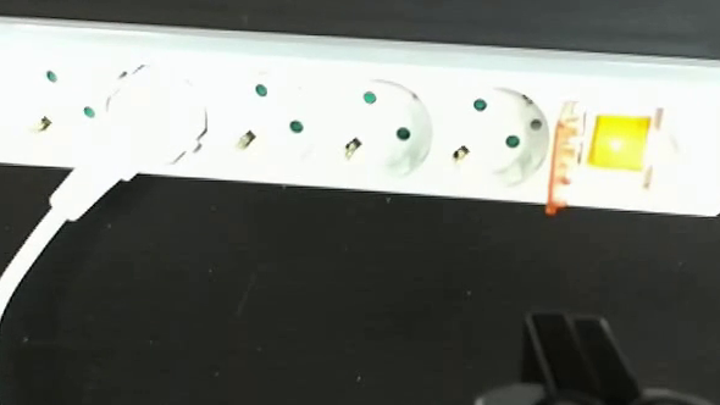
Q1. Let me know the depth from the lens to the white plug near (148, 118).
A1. Estimated at 33.8 cm.

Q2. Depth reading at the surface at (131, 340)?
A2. That's 43.7 cm.

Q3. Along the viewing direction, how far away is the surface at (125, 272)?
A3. It's about 42.2 cm away.

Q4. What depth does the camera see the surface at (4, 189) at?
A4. I'd say 41.3 cm.

